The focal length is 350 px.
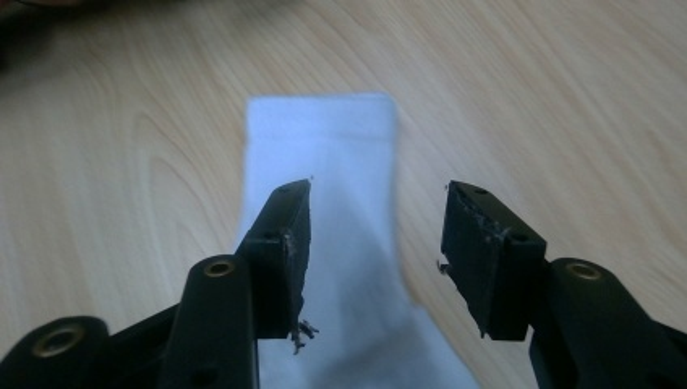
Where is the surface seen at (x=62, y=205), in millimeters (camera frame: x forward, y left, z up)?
(168, 135, -5)

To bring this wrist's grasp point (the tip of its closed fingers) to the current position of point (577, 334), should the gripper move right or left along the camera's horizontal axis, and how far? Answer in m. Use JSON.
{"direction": "right", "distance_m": 0.029}

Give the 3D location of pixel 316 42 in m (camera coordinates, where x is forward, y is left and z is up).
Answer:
(0.199, 0.015, 0.086)

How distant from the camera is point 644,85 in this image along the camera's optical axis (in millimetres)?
188

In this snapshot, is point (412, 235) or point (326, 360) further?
point (412, 235)

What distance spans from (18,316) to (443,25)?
0.254 metres

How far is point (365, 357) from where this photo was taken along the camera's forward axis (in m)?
0.142

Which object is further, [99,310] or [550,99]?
[550,99]

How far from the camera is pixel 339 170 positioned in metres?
0.169

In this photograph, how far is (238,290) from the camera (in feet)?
0.211

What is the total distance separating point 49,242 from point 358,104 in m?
0.160

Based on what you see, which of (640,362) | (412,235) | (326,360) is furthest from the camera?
(412,235)

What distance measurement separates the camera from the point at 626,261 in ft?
0.515

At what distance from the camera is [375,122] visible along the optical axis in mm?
177

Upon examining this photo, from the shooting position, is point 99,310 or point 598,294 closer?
point 598,294

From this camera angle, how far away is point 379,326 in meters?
0.146

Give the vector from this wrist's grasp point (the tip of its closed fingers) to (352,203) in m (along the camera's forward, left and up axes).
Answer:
(0.052, 0.004, 0.002)

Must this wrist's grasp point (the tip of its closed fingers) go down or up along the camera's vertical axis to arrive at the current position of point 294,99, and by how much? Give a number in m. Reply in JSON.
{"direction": "up", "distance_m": 0.056}

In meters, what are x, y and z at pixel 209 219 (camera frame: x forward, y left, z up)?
(0.165, 0.062, -0.012)

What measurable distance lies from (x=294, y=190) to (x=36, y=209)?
0.150 metres

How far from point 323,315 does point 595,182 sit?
0.144m

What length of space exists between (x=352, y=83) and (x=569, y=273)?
148mm

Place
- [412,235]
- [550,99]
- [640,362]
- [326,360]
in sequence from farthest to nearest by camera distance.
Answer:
[550,99]
[412,235]
[326,360]
[640,362]

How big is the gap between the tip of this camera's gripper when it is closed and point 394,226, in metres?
0.053

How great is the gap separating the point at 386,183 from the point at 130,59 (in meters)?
0.159

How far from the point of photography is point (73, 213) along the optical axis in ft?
0.545

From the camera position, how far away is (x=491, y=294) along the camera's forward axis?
74 mm
